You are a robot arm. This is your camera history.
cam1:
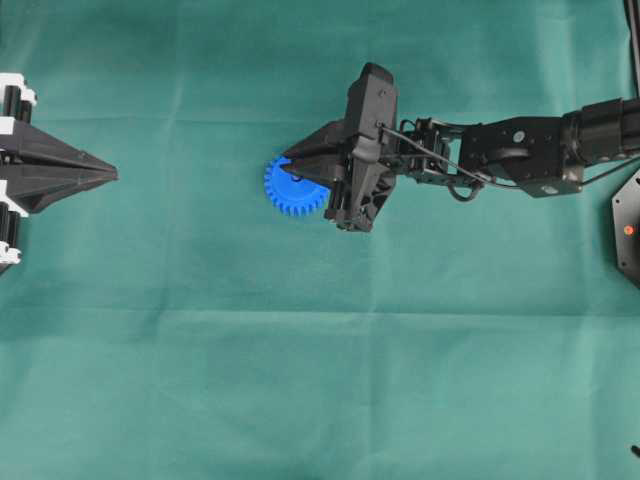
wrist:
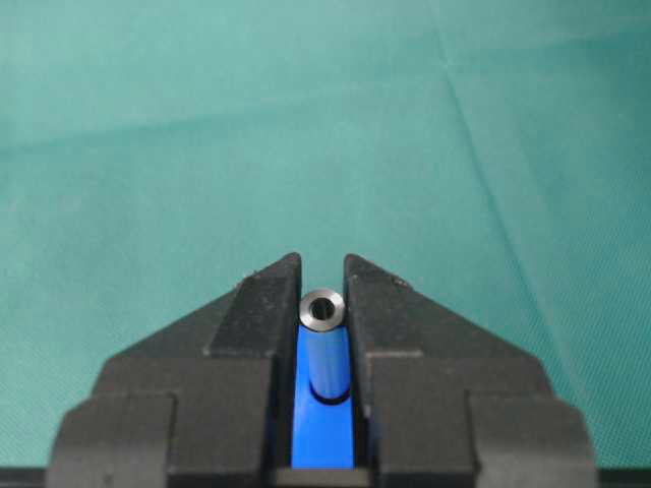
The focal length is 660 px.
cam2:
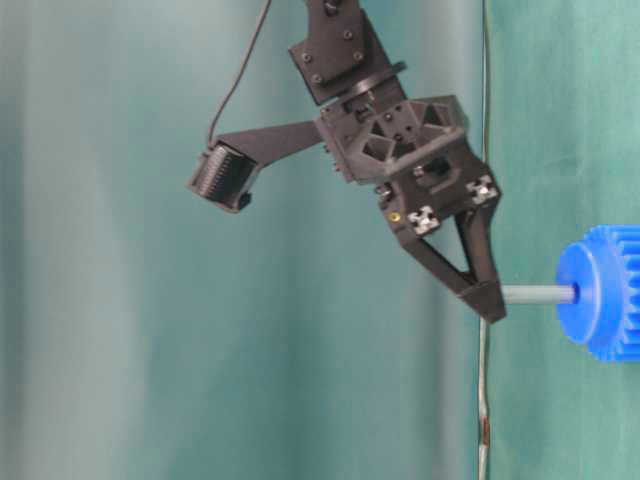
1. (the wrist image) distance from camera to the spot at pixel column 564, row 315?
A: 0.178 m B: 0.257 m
B
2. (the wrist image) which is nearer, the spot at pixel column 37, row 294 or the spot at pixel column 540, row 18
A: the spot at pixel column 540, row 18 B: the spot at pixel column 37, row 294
B
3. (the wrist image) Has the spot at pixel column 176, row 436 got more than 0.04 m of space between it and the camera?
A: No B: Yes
B
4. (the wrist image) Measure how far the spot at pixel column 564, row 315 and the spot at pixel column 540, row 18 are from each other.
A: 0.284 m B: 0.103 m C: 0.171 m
C
